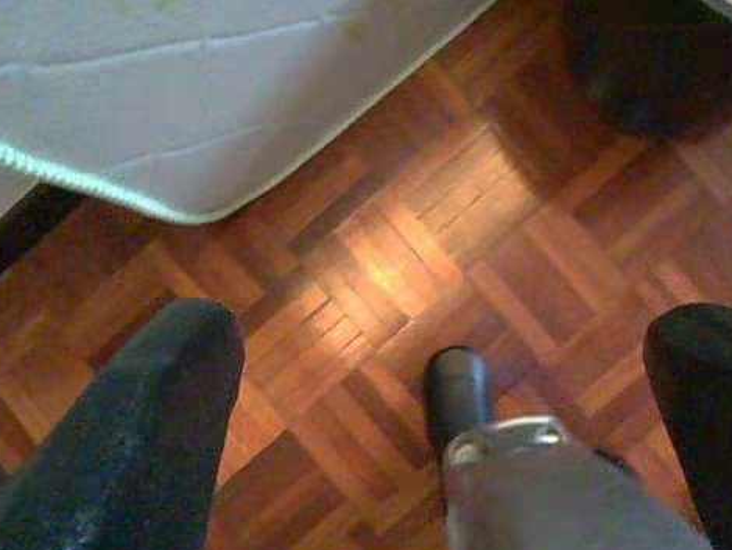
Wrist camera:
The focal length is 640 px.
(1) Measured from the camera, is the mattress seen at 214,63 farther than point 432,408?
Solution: no
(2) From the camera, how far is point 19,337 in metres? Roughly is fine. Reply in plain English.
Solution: The camera is 0.67m from point 19,337.
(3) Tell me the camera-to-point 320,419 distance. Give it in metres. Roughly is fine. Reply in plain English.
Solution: Roughly 0.64m.
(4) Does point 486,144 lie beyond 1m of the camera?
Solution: no
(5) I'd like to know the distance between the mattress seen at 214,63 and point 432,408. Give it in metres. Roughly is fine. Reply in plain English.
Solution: I get 0.36m.
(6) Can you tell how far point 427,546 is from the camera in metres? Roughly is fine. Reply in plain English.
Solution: Maybe 0.62m.
